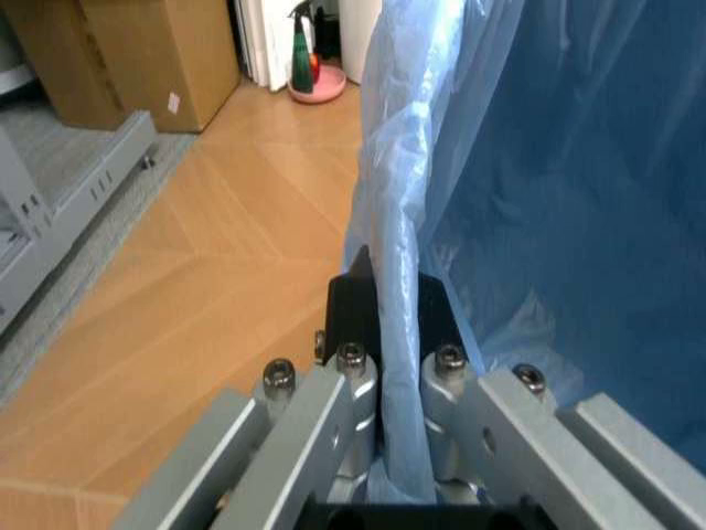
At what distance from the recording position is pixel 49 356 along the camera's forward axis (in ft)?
2.112

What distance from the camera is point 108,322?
0.687m

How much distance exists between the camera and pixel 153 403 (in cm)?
57.9

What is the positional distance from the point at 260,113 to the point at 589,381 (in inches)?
46.21

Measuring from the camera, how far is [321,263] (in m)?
0.760

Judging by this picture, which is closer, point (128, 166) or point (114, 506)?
point (114, 506)

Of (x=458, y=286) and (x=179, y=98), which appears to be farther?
(x=179, y=98)

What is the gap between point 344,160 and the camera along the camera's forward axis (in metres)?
1.005

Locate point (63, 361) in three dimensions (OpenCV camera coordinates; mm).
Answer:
(-516, 127, 636)

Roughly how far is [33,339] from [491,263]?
32.25 inches

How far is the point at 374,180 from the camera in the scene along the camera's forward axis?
10.3cm

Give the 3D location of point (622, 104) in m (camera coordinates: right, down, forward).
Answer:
(0.134, -0.060, 0.171)

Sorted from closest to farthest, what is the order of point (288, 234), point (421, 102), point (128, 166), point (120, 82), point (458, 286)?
point (421, 102) < point (458, 286) < point (288, 234) < point (128, 166) < point (120, 82)

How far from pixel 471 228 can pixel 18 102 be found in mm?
1776

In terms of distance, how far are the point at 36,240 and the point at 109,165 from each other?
0.788ft

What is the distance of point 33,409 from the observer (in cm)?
58.2

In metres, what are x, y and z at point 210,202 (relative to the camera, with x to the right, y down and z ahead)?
(-0.357, -0.125, 0.910)

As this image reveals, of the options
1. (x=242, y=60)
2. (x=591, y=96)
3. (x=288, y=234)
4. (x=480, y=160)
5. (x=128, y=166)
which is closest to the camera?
(x=591, y=96)

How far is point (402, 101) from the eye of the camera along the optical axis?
0.334 ft

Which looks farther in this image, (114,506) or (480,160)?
(114,506)

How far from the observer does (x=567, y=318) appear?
22.6cm

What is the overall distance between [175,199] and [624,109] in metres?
0.959

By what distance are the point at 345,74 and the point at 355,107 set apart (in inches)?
7.73
